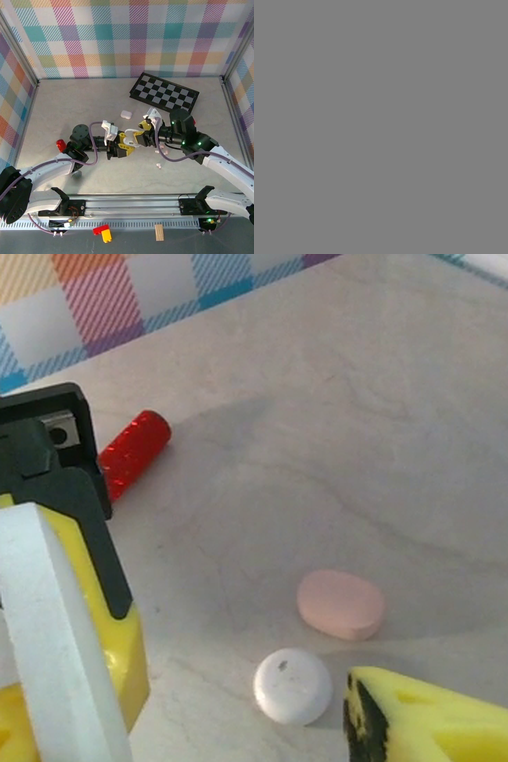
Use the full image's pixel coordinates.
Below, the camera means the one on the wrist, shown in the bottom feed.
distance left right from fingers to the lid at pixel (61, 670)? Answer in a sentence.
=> Seen from the wrist camera, the lid at pixel (61, 670) is offset from the fingertips by 2.1 centimetres left.
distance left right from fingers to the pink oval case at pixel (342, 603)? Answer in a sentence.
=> Seen from the wrist camera, the pink oval case at pixel (342, 603) is offset from the fingertips by 8.5 centimetres right.
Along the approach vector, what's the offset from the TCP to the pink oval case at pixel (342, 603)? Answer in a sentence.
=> For the fingertips to be even with the pink oval case at pixel (342, 603), the arm must advance 23.3 centimetres.
